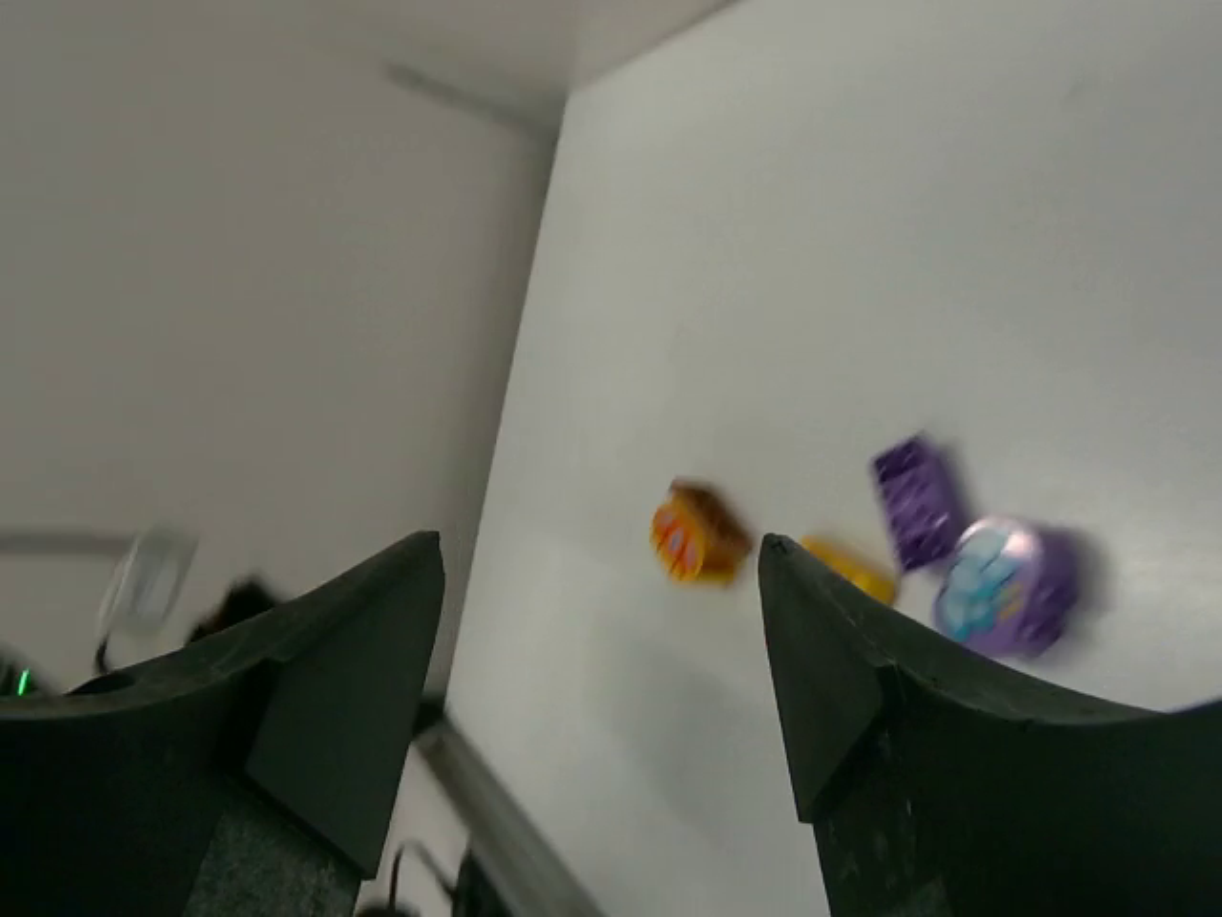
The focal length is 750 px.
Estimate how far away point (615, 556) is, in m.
0.601
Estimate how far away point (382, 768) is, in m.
0.114
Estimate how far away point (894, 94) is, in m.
0.435
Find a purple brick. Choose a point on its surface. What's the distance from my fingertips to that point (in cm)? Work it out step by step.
Where the fingertips would meet: at (598, 549), depth ≈ 14.9 cm
Purple brick: at (927, 524), depth ≈ 35.3 cm
Ahead = object depth - fingertip depth = 35.3 - 14.9 = 20.4 cm
Right of the fingertips ≈ 14.7 cm
Down from the fingertips ≈ 1.5 cm
Total distance = sqrt(ahead^2 + right^2 + down^2) = sqrt(20.4^2 + 14.7^2 + 1.5^2) = 25.2 cm
